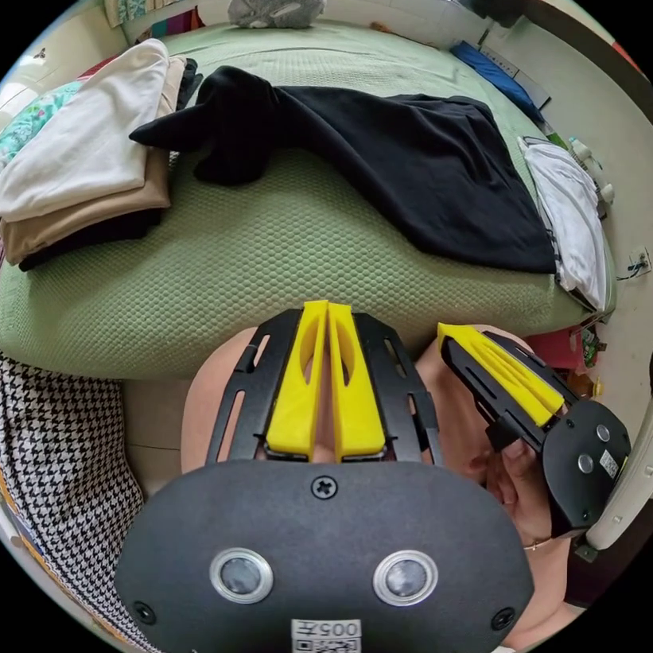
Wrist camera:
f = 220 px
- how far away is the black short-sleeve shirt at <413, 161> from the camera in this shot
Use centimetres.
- 19.8 cm
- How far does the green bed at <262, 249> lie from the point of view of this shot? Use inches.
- 7.6 in
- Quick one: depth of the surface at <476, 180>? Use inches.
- 8.6 in
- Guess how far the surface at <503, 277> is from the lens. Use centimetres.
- 22.5 cm
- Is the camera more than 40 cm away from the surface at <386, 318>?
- no
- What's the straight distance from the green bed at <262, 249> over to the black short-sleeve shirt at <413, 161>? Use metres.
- 0.194 m
